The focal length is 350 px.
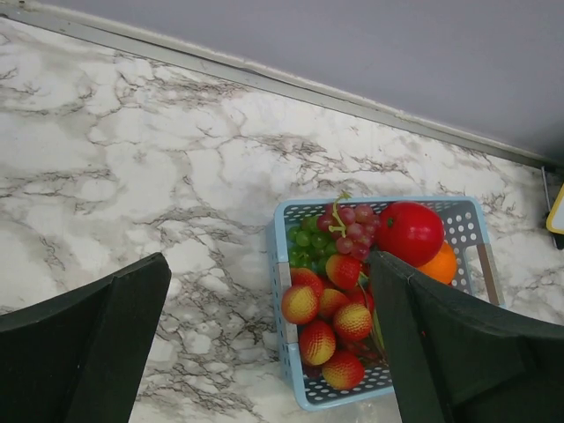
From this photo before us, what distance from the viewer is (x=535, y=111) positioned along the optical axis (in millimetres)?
560

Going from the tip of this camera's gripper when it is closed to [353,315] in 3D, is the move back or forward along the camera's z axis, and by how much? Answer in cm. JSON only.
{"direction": "forward", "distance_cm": 17.3}

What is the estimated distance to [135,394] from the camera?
11.5cm

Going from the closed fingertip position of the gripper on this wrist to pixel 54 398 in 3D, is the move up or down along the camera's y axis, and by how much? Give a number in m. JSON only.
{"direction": "down", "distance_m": 0.021}

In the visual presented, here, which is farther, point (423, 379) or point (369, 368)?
point (369, 368)

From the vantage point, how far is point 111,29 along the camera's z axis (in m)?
0.439

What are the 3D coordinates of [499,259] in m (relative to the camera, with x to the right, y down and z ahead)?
(0.354, 0.072, 0.567)

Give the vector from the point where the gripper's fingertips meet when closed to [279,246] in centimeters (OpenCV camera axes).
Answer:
(0.2, 1.2, 20.5)

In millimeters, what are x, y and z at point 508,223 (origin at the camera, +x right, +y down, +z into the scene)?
(389, 13, 596)

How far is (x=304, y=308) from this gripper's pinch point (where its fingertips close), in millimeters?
174

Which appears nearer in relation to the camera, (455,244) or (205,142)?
(205,142)

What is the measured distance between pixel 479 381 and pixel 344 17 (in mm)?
447

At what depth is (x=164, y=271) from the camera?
5.60 inches

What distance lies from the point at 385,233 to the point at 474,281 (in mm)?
245

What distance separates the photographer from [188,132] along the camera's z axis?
0.439 m

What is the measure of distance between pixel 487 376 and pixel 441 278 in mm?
404

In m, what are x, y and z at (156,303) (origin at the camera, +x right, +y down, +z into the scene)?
(-0.050, 0.034, 0.133)

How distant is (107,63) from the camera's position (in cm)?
42.6

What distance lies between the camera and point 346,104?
21.37 inches

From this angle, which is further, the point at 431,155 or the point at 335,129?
the point at 431,155

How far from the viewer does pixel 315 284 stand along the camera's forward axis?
348mm

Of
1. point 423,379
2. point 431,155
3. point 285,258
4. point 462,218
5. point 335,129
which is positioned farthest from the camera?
point 431,155

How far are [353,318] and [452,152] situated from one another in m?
0.406

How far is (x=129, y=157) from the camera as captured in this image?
40.7 cm

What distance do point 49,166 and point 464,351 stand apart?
0.432 meters

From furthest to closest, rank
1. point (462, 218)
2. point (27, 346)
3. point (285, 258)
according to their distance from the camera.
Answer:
point (462, 218) > point (285, 258) > point (27, 346)

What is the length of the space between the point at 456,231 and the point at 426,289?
44.0 centimetres
